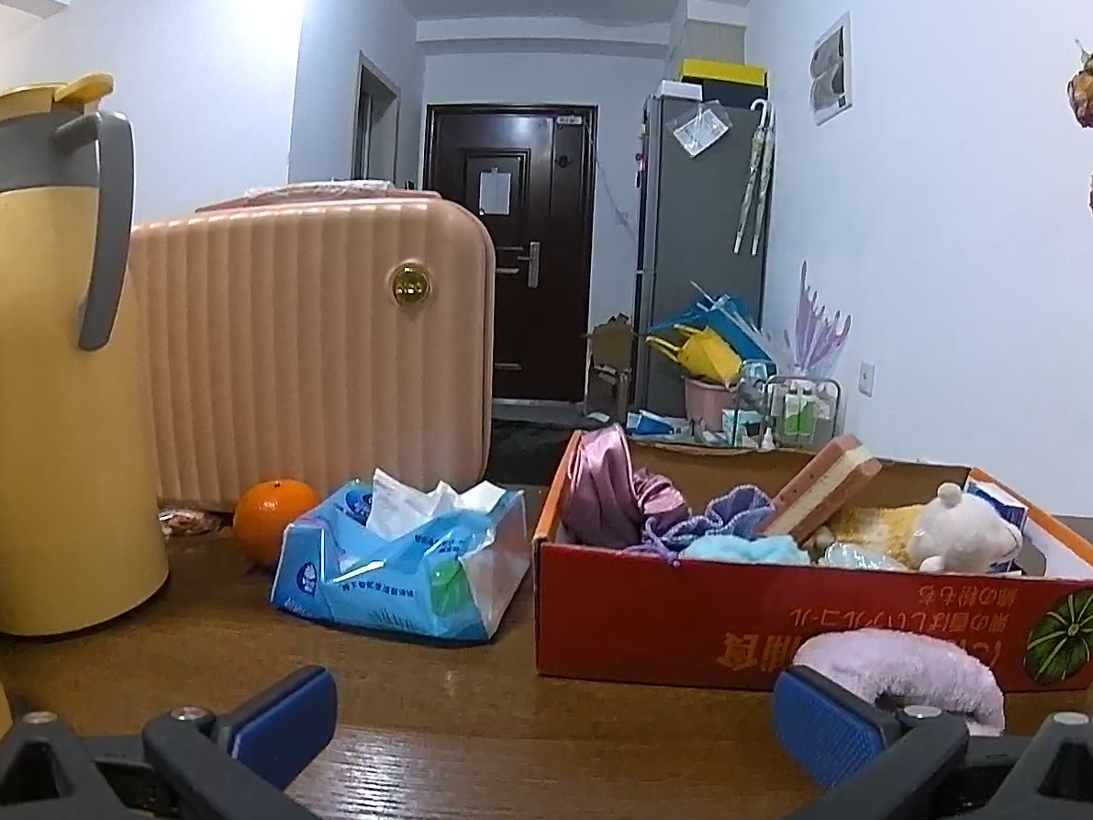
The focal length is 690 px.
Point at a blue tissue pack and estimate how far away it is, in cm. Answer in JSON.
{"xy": [396, 570], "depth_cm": 34.8}
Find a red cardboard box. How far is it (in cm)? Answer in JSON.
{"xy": [791, 625], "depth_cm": 29.9}
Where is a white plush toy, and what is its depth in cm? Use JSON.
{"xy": [961, 529], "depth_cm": 32.6}
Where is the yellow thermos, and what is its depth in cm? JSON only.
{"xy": [48, 368], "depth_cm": 27.3}
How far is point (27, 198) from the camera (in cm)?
24.8
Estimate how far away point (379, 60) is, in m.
3.149
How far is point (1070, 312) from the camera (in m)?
0.887
